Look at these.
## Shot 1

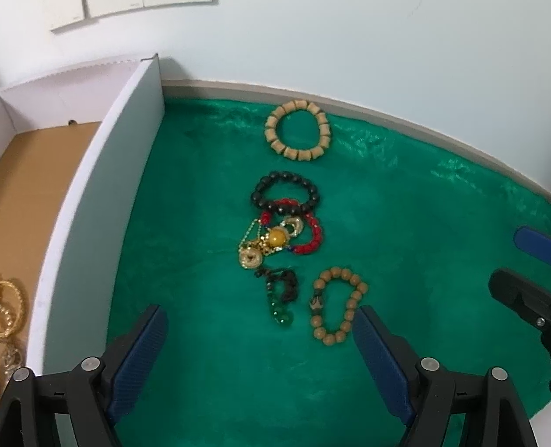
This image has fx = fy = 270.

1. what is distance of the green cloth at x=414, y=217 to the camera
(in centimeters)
33.6cm.
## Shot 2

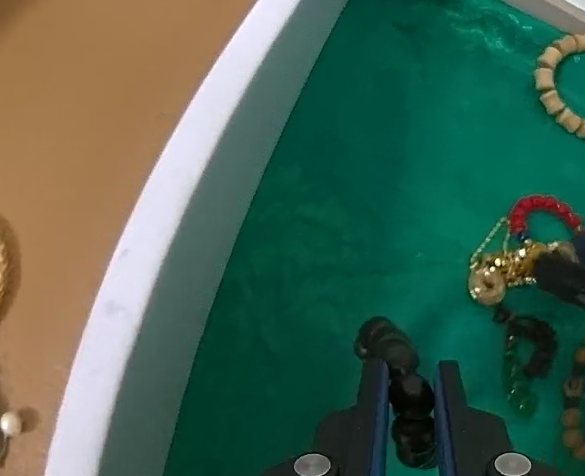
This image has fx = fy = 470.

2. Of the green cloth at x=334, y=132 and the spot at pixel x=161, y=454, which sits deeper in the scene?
The green cloth at x=334, y=132.
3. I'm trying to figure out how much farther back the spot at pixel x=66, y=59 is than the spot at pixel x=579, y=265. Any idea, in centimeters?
9.1cm.
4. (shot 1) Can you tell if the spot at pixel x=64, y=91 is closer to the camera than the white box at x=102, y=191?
No.
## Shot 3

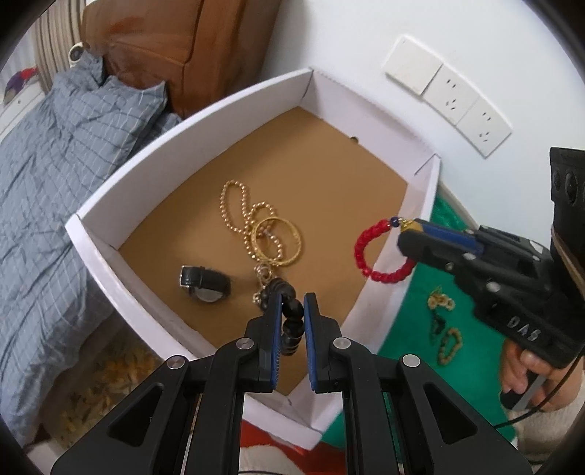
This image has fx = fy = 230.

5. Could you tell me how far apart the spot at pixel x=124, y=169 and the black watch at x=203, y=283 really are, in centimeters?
15.1cm.
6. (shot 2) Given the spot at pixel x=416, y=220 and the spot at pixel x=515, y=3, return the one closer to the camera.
The spot at pixel x=416, y=220.
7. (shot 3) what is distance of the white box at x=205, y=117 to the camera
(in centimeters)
23.6cm.
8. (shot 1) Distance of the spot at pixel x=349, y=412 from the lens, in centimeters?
20.5cm.
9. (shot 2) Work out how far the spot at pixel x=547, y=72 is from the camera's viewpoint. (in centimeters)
28.4cm.
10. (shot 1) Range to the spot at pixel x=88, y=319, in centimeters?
16.9cm.
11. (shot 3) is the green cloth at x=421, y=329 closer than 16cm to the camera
No.
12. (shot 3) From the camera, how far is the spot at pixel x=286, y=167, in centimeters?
35.3cm.
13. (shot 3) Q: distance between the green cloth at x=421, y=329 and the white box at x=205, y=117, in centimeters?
44.5cm.
